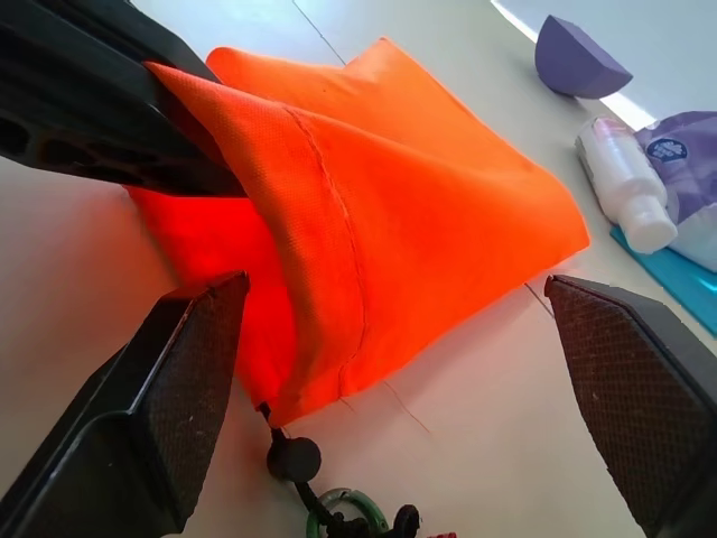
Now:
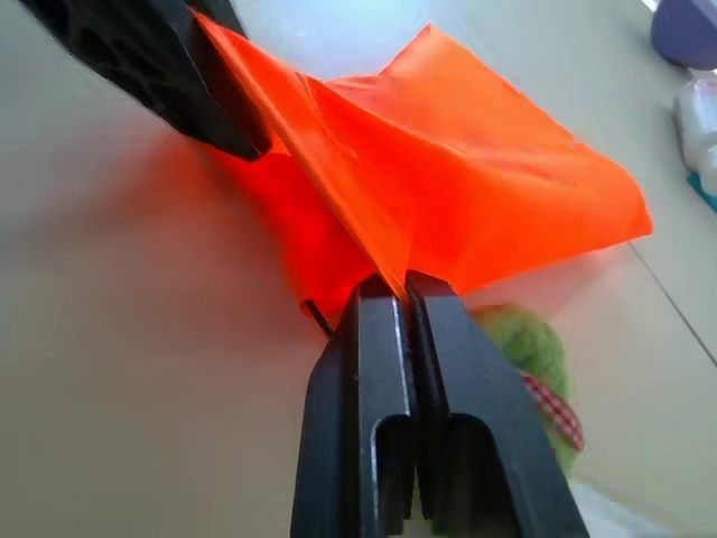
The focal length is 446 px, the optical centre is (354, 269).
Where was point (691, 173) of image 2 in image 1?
[613, 225]
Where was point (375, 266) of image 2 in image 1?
moved
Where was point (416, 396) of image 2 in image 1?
on the gripper
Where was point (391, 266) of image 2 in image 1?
moved
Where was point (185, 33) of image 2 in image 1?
on the gripper
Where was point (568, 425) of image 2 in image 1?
out of view
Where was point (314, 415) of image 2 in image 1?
on the gripper
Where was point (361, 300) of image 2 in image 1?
on the gripper
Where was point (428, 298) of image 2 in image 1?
on the gripper
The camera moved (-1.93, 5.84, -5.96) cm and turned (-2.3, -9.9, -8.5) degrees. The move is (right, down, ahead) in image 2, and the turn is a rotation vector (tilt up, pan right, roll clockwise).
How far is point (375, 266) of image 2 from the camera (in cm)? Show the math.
In image 1: it moved, so can't triangulate
Depth ~ 7.8 cm
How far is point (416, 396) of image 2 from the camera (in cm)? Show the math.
In image 1: it moves with the camera, so can't triangulate
Depth ~ 6.4 cm
